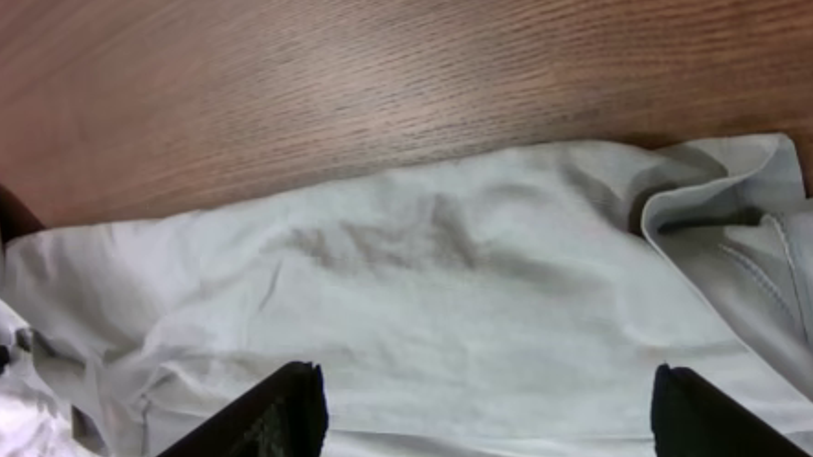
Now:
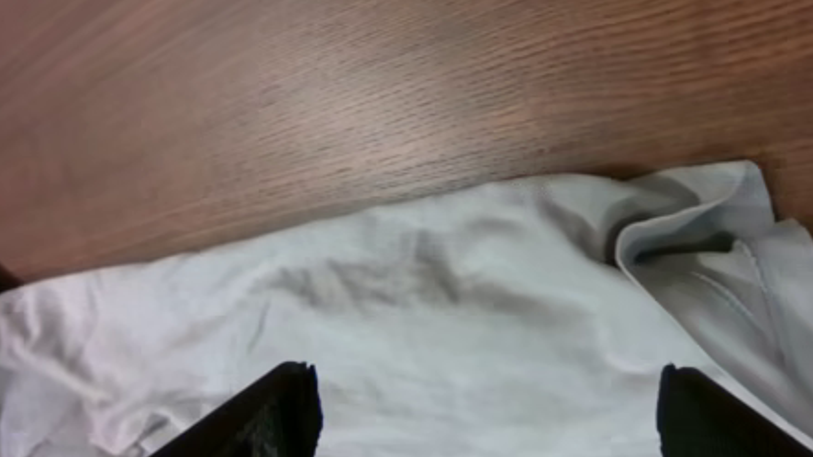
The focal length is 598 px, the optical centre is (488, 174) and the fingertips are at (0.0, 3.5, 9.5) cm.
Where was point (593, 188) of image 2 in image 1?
[619, 156]
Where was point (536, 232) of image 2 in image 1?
[559, 199]
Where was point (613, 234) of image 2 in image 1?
[639, 203]
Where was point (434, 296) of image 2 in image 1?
[449, 261]
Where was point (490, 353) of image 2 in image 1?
[506, 320]
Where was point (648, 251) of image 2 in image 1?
[672, 222]
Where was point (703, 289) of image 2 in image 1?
[730, 262]
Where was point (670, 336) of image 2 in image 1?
[693, 309]
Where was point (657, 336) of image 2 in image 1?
[680, 309]
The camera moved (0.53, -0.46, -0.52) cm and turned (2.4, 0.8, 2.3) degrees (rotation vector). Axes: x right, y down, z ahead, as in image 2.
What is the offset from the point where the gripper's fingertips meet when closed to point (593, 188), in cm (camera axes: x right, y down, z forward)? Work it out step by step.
Match in image 1: (619, 156)
Lens distortion: small
Without the rotation = (619, 156) rotated by (-2.4, -0.8, -2.3) degrees = (610, 176)
Shift in x = 610 − 593 = 17 px
Pixels from centre = 610 − 488 = 122 px
Depth = (focal length × move right − pixels from centre × move ahead) / shift = (598 × 0.53 − 122 × (-0.52)) / 17 = (316.94 − (-63.44)) / 17 = 380.38 / 17 = 22.4 cm
Right of the camera = (x − centre x) × depth / focal length = (593 − 488) × 22.4 / 598 = 3.9 cm
Down from the camera = (y − centre y) × depth / focal length = (188 − 174) × 22.4 / 598 = 0.5 cm
From the fingertips = (right, down, depth) − fingertips = (3.9, 0.5, 22.4) − (0.0, 3.5, 9.5) = (3.9, -3.0, 12.9) cm
Between the fingers? no
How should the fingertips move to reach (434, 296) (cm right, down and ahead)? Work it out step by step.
Match in image 1: (449, 261)
Lens distortion: small, but the point shifts too little to triangulate reliably
Depth ≈ 26.9 cm
Right of the camera = (x − centre x) × depth / focal length = (434 − 488) × 26.9 / 598 = -2.4 cm
Down from the camera = (y − centre y) × depth / focal length = (296 − 174) × 26.9 / 598 = 5.5 cm
From the fingertips = (right, down, depth) − fingertips = (-2.4, 5.5, 26.9) − (0.0, 3.5, 9.5) = (-2.4, 2.0, 17.4) cm
Between the fingers? no
